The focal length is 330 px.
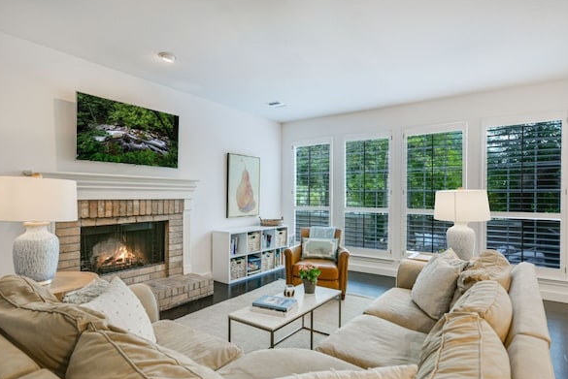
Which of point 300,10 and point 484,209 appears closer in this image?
point 300,10

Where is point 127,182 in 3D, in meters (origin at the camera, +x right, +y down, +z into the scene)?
(-1.69, -0.07, 3.54)

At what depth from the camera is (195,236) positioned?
14.7ft

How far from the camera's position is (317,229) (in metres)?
4.37

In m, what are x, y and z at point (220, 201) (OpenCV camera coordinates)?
(-0.94, 0.17, 4.86)

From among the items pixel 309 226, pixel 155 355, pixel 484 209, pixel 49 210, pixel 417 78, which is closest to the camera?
pixel 155 355

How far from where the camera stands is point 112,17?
8.23 ft

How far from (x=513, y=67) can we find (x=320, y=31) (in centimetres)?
221

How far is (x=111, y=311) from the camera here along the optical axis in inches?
53.2

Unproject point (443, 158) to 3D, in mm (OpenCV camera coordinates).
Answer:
(2209, -430, 4555)

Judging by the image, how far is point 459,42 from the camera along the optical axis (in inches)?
113

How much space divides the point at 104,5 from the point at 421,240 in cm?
452

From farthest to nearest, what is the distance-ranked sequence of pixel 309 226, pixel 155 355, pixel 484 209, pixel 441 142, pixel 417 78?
pixel 309 226
pixel 441 142
pixel 417 78
pixel 484 209
pixel 155 355

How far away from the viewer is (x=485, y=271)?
198cm

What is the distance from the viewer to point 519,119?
4.05m

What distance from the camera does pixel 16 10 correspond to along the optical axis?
2421mm

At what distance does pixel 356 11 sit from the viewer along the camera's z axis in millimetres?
2398

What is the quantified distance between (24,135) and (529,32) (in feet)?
14.4

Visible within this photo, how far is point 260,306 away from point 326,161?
364cm

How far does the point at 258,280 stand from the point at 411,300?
8.52 feet

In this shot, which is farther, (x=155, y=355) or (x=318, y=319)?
(x=318, y=319)

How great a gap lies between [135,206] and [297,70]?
7.68ft

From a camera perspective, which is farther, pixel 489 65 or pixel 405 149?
pixel 405 149
